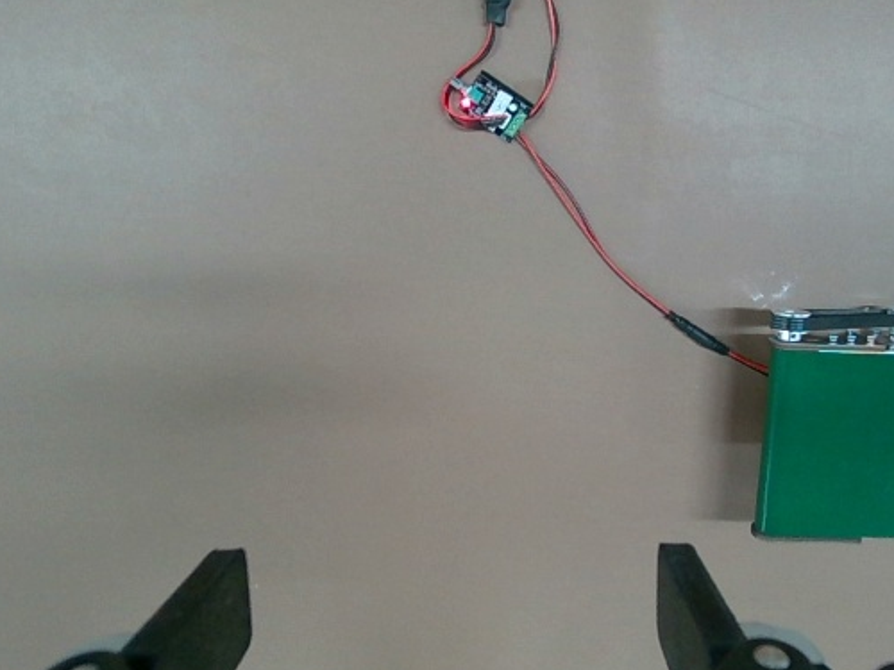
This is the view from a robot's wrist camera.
remaining gripper advance to the small circuit board at (x=489, y=97)? Reply in plain English. Answer: Close to 38.7 cm.
Gripper-to-small circuit board at (x=489, y=97) alignment offset, please. Reply in plain English. Answer: Move the gripper 0.0 cm right and 18.6 cm up.
